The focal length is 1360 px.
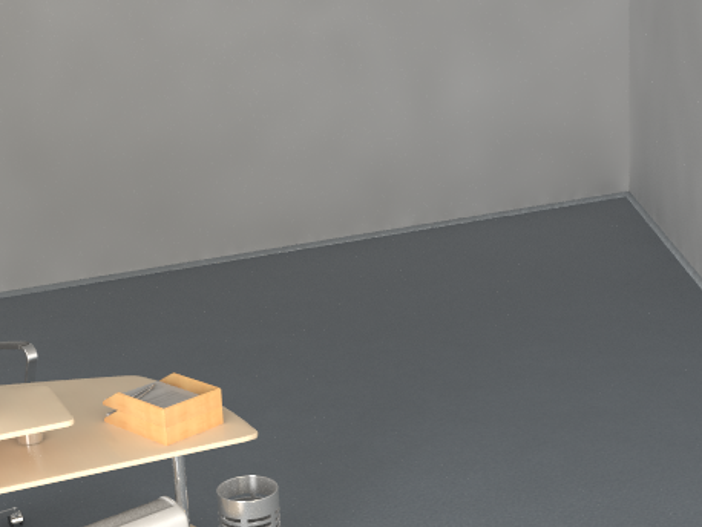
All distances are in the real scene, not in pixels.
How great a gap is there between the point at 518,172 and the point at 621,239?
1080mm

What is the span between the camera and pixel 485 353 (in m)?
6.93

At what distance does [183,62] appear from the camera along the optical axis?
334 inches

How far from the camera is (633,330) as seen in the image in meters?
7.19

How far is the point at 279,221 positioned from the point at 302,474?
3.64 meters

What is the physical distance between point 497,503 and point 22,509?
6.10 feet

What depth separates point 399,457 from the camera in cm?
571

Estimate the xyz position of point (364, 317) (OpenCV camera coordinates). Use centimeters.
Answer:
(7, 30, 758)

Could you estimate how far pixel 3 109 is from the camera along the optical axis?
26.4 feet

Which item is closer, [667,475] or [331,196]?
[667,475]

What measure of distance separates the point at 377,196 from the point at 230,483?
483 centimetres

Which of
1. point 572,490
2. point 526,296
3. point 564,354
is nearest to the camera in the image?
point 572,490

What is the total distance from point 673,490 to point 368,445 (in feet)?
4.17

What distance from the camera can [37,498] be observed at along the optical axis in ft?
17.8

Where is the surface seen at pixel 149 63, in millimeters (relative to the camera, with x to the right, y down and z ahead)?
(-1259, -1250, 8393)

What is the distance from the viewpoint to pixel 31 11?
8.00m

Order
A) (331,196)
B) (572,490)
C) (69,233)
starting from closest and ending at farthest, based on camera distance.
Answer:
1. (572,490)
2. (69,233)
3. (331,196)

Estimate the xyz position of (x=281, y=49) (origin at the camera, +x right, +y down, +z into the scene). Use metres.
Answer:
(-0.45, -1.38, 8.75)

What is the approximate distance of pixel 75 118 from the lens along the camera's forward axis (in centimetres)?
826

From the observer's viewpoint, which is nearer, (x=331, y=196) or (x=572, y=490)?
(x=572, y=490)

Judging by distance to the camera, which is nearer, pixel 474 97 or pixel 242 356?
pixel 242 356

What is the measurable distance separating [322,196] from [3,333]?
2492 mm

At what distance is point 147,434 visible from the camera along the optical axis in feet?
13.4
